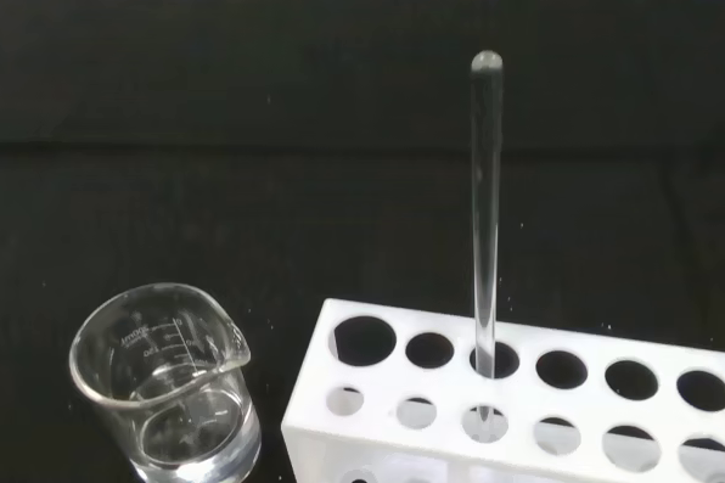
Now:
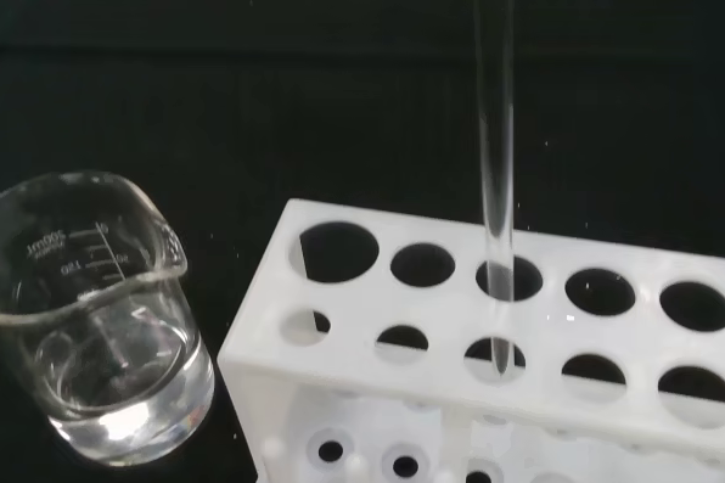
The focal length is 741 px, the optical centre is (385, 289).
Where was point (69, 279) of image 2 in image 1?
[149, 359]
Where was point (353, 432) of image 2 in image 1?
[376, 472]
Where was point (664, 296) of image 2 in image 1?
[608, 372]
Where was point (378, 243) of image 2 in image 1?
[396, 334]
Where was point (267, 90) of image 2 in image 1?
[287, 176]
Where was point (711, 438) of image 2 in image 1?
[639, 480]
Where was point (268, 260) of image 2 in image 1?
[312, 350]
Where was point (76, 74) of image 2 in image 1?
[123, 164]
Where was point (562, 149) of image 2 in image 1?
[536, 225]
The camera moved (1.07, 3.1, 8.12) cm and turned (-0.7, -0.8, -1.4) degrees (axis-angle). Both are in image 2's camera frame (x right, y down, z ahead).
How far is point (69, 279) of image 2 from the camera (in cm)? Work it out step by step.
In image 1: (149, 359)
Lens distortion: small
With the camera's turn undone = (149, 359) rotated by (0.7, 0.8, 1.4) degrees = (159, 344)
Shift in x = 159 - 69 = 90 px
Pixels from centre = 159 - 385 = -226 px
Depth = (focal length × move right - pixels from centre × move ahead) / shift = (741 × 1.07 - (-226) × 8.12) / 90 = (792.87 - (-1835.12)) / 90 = 2627.99 / 90 = 29.2 cm
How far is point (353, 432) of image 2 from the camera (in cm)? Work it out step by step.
In image 1: (376, 472)
Lens distortion: small
With the camera's turn undone = (376, 472) rotated by (0.7, 0.8, 1.4) degrees = (382, 462)
Shift in y = 462 - 432 = 30 px
Pixels from centre = 462 - 289 = 173 px
Depth = (focal length × move down - pixels from centre × move ahead) / shift = (741 × 3.1 - 173 × 8.12) / 30 = (2297.1 - 1404.76) / 30 = 892.34 / 30 = 29.7 cm
